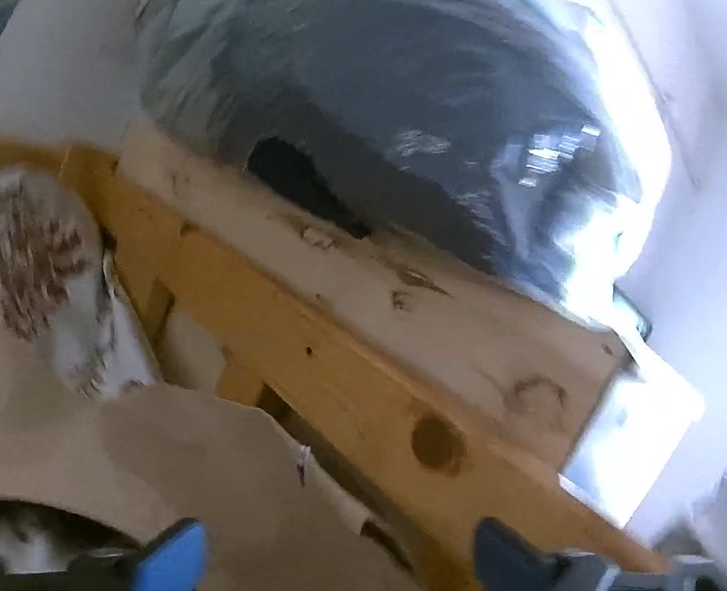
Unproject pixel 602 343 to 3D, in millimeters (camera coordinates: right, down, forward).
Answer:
(110, 19, 233)

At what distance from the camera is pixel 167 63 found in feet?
1.37

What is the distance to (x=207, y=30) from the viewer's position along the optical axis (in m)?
0.40

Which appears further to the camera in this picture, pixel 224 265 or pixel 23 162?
pixel 23 162

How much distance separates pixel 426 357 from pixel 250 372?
13.2 centimetres

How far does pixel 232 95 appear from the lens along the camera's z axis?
1.189 feet

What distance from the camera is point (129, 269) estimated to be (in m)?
0.52

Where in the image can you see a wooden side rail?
(371, 404)

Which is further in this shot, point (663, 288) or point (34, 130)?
point (663, 288)

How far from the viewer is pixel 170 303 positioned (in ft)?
1.49

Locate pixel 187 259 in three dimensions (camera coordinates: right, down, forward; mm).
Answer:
(-150, -35, 452)

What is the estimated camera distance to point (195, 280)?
434 millimetres

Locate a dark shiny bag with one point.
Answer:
[408,112]

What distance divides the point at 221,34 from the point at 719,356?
2731mm

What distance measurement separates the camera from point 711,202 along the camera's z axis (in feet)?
8.09

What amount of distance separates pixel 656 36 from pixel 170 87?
236.2 cm

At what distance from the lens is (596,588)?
7.3 centimetres

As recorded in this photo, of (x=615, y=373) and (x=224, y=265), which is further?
(x=224, y=265)

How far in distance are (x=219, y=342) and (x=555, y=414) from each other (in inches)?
9.86
